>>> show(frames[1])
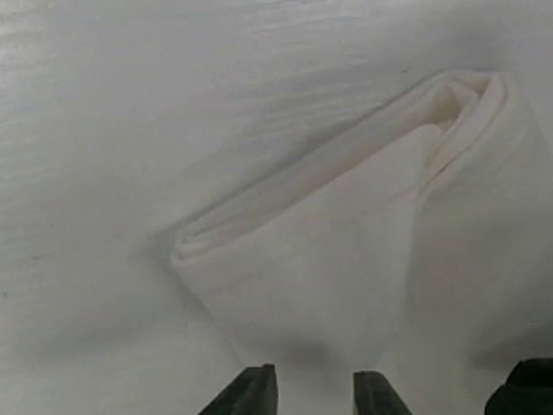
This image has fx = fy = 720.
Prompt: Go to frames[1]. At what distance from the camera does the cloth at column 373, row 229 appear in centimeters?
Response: 17.6

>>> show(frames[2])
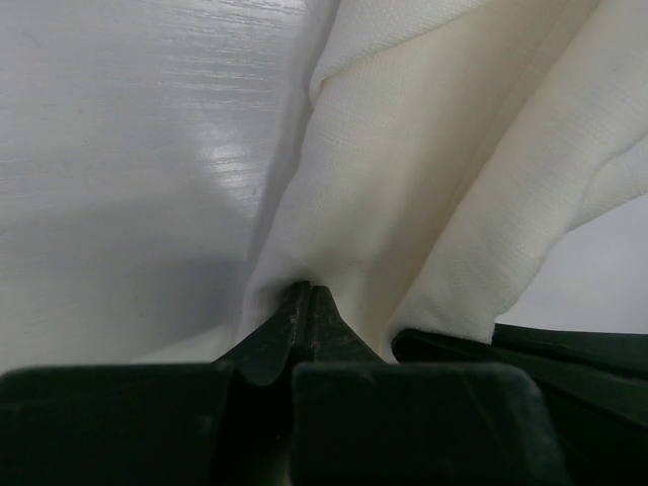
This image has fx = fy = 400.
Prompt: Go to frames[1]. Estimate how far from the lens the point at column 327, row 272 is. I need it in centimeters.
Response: 17.7

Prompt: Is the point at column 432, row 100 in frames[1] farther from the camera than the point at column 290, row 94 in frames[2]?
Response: Yep

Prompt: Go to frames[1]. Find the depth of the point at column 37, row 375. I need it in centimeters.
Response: 17.6

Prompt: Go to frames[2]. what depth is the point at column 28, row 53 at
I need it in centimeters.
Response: 8.1

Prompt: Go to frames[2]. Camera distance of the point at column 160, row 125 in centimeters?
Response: 10.0

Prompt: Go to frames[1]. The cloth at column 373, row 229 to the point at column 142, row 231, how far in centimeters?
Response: 5.5

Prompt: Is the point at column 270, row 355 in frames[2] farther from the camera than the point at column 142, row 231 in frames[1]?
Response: Nope

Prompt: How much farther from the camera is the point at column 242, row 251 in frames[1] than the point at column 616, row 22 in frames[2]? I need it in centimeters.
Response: 5.9

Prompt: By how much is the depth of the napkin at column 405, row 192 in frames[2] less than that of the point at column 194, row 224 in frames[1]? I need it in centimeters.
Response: 2.6

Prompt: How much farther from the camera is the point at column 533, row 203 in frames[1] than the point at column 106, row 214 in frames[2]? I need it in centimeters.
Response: 8.3

